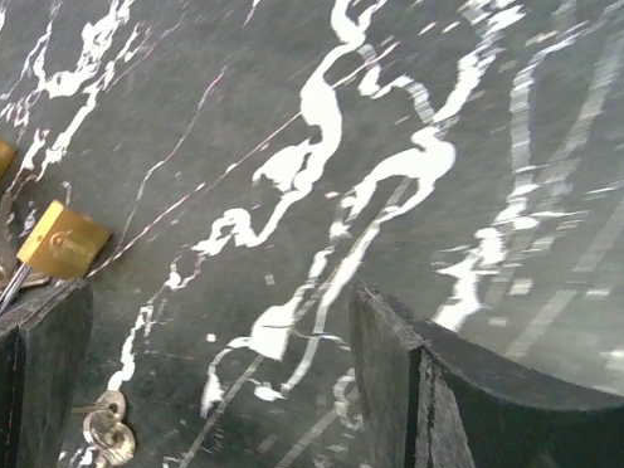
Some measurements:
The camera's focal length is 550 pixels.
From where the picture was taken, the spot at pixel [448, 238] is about 177 millimetres away.
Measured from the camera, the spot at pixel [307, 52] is 219 millimetres away.
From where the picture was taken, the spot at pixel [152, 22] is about 254 millimetres away.
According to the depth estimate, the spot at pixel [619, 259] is 161 millimetres from the camera.
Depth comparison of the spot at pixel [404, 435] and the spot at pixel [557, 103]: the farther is the spot at pixel [557, 103].
